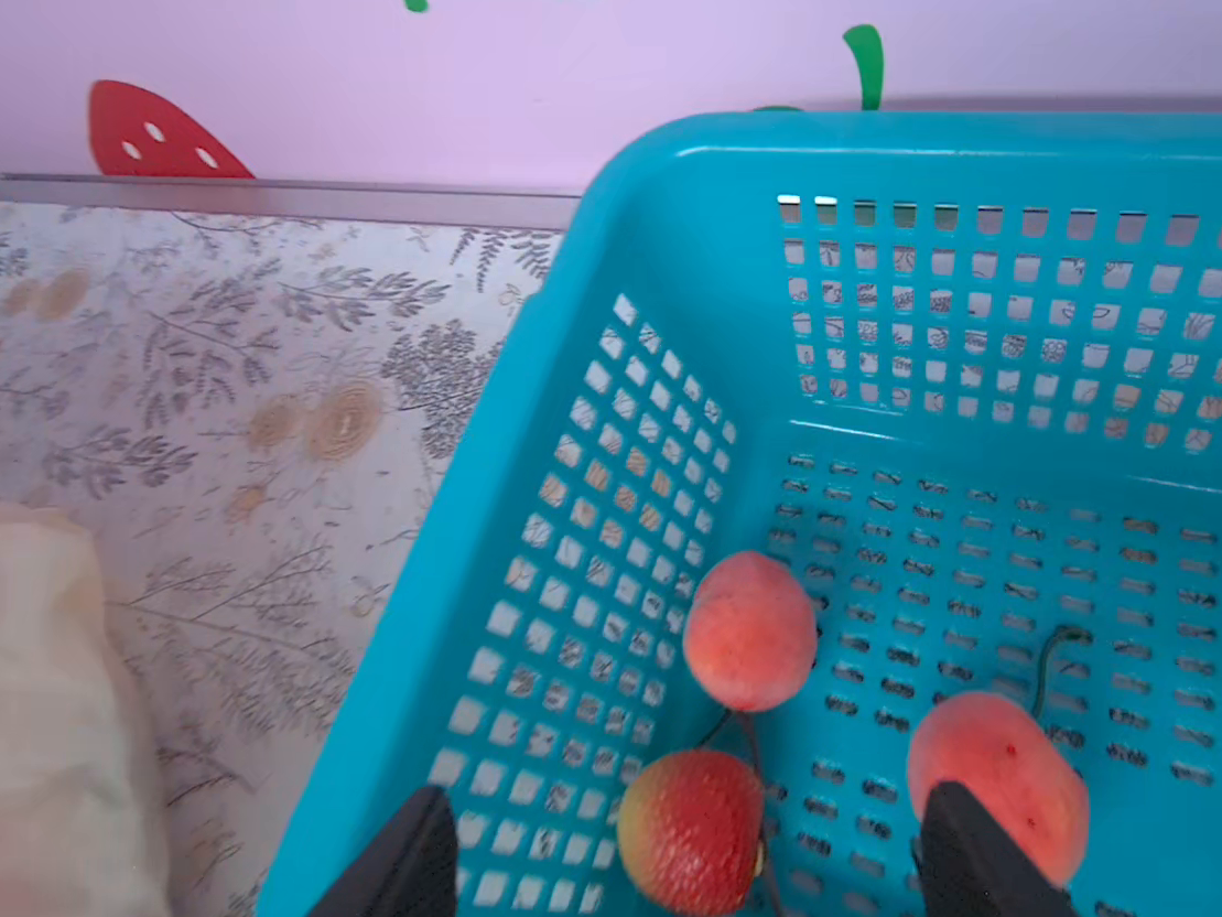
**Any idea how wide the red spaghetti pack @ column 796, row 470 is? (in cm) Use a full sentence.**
This image doesn't seem to have a red spaghetti pack in it.

**For my lab report, what is the width of the red strawberry @ column 691, row 829? (in cm) Use a full sentence.**
To fit around the red strawberry @ column 691, row 829, the fingers should spread 3.9 centimeters.

